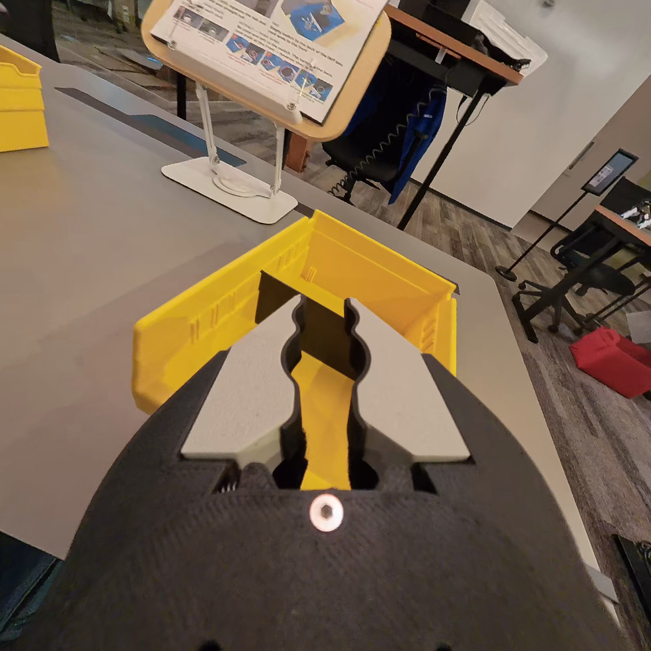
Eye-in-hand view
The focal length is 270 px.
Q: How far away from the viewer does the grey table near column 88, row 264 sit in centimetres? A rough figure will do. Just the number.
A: 31
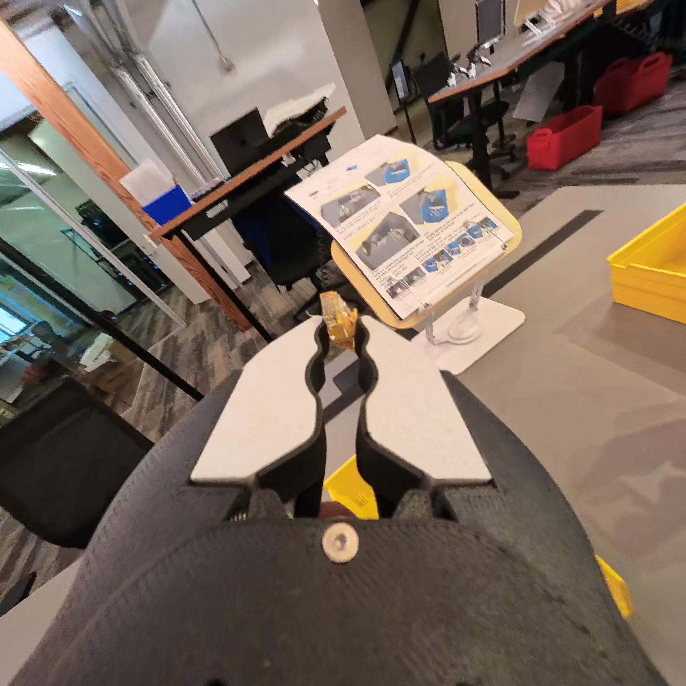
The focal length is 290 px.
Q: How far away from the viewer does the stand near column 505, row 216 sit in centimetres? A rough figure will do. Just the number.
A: 58
